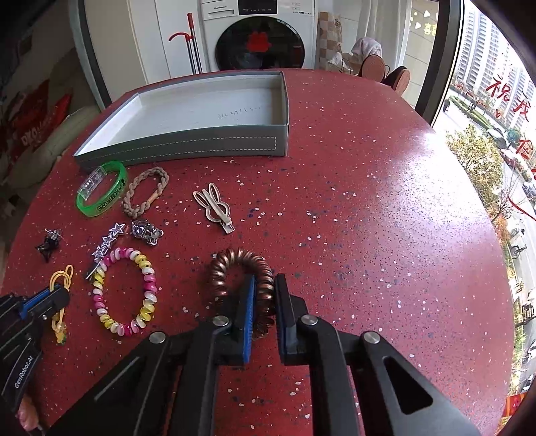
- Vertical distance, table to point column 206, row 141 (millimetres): 21
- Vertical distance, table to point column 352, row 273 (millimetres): 0
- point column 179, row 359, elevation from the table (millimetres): 52
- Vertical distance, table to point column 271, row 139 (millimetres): 21
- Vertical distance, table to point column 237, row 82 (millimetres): 15
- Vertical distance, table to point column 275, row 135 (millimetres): 26
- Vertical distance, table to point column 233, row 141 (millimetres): 19
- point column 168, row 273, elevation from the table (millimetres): 0
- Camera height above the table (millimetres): 129
